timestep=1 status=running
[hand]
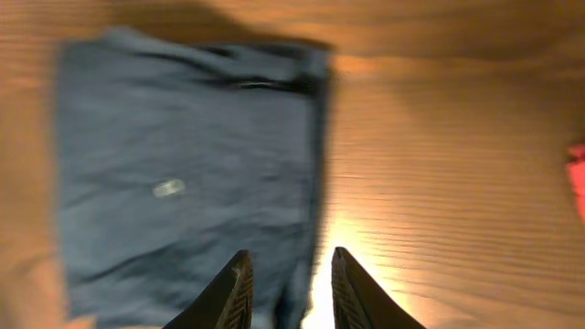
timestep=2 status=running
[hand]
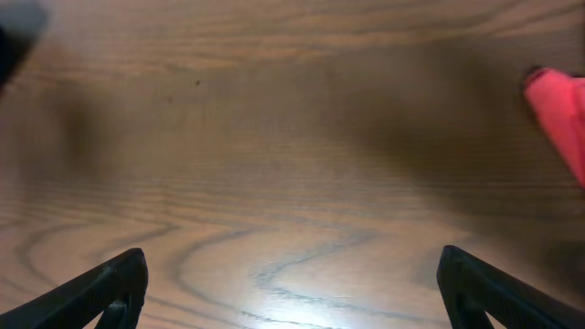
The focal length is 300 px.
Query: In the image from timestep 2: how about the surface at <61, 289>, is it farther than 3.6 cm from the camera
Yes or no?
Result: yes
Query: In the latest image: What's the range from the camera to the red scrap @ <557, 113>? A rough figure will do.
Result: 24 cm
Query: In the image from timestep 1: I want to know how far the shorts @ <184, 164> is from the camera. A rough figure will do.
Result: 28 cm
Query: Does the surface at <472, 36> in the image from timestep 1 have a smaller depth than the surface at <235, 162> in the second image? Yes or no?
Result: yes
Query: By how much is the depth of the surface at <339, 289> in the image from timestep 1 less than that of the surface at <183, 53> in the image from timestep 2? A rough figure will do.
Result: 27 cm
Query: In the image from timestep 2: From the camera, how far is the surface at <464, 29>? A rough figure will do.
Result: 27 cm
